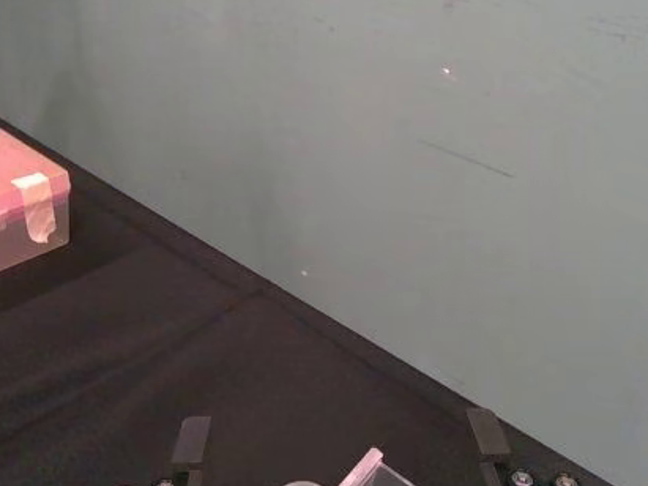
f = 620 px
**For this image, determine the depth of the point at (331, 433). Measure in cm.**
32.7

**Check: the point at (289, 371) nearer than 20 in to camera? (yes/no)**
yes

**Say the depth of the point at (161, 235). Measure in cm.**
44.2

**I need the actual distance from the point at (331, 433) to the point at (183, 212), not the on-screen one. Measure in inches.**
29.9

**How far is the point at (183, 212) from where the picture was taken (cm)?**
103.1

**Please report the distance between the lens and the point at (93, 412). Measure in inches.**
12.2

